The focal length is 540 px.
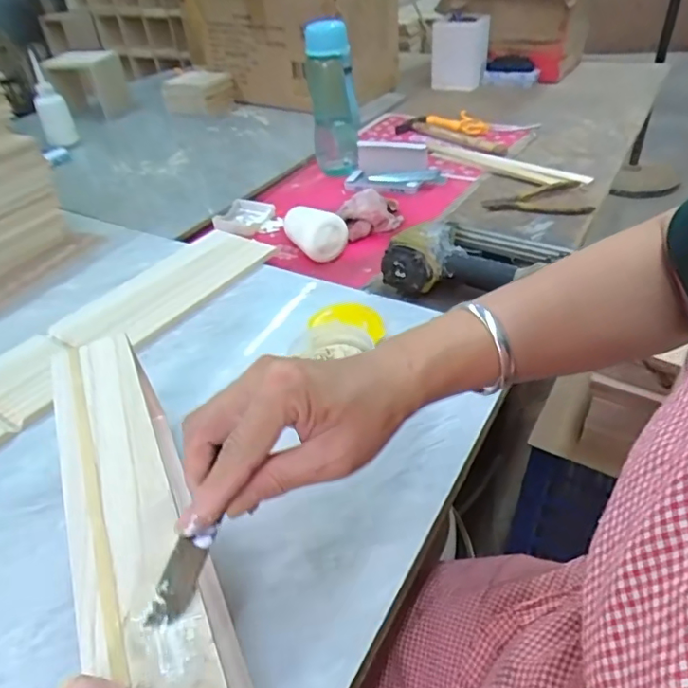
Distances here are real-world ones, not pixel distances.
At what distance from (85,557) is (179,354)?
1.031 ft

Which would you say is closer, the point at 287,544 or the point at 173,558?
the point at 173,558

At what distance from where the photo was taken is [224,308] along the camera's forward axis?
62.7cm

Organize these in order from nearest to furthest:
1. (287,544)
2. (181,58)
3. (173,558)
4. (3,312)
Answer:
(173,558)
(287,544)
(3,312)
(181,58)

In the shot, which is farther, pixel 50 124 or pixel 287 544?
pixel 50 124

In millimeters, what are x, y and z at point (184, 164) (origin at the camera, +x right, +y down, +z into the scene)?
(-311, -350, 1050)

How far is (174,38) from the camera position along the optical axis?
192.2 centimetres

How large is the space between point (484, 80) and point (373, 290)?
3.140 feet

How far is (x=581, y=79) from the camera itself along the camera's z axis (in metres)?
1.360

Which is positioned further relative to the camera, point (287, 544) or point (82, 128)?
point (82, 128)

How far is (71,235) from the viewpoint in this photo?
2.580 feet

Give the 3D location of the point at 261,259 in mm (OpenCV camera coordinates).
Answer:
(-110, -112, 713)

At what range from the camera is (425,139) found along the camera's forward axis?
1.070 m

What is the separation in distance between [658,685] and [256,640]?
0.256m

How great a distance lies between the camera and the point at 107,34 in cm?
207.9

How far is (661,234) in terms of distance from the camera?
33.9 centimetres

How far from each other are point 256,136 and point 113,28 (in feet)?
4.467

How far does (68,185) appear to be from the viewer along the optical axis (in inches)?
36.63

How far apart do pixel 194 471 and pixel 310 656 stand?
14.9 centimetres

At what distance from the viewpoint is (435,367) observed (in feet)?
1.024

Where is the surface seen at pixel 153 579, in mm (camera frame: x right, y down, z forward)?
(-94, 116, 264)

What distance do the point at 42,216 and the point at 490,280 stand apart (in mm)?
610

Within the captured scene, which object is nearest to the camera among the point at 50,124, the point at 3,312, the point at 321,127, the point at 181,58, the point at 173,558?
the point at 173,558
